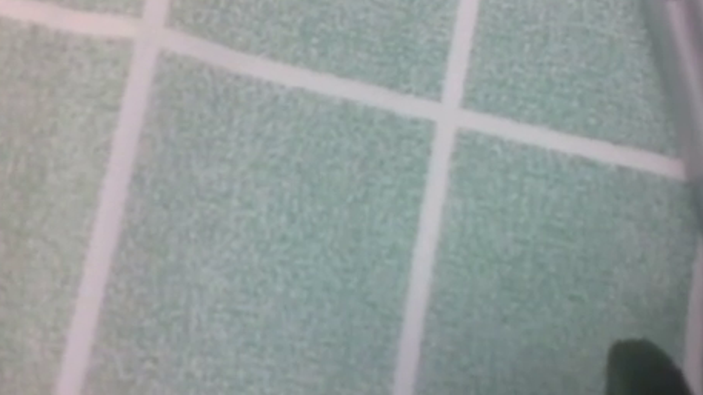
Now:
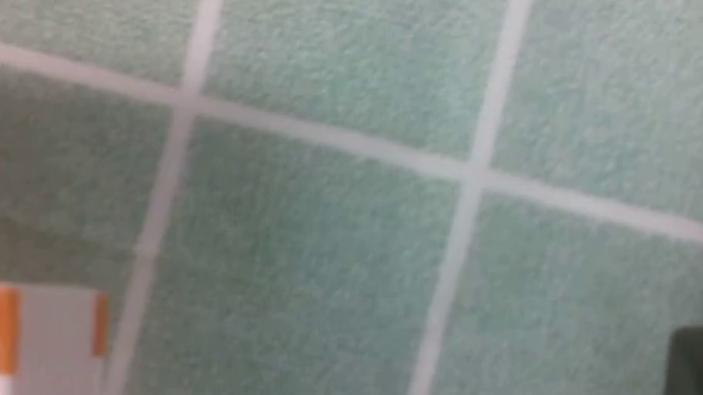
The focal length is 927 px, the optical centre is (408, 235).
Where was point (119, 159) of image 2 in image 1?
out of view
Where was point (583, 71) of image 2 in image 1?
[183, 299]
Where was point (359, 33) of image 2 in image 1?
out of view
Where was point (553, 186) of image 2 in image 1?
out of view
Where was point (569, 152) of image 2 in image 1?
[172, 389]
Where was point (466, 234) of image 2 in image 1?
out of view
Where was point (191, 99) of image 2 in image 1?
out of view
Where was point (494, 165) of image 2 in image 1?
out of view
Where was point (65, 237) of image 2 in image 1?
out of view
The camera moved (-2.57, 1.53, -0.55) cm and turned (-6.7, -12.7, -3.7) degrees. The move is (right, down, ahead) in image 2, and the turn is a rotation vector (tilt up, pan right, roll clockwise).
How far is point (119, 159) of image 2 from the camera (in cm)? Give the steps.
Match in image 1: out of view, so can't triangulate
Depth ≈ 12.5 cm
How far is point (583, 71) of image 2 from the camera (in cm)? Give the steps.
Match in image 1: (183, 299)
Lens distortion: small
With the camera's turn undone = (183, 299) rotated by (6.7, 12.7, 3.7) degrees = (393, 182)
Disparity in x = 393 - 583 = -190 px
Pixels from centre = 393 - 408 = -15 px
Depth = (focal length × move right - pixels from centre × move ahead) / disparity = (927 × (-2.57) - (-15) × (-0.55)) / (-190) = (-2382.39 - 8.25) / (-190) = -2390.64 / (-190) = 12.6 cm
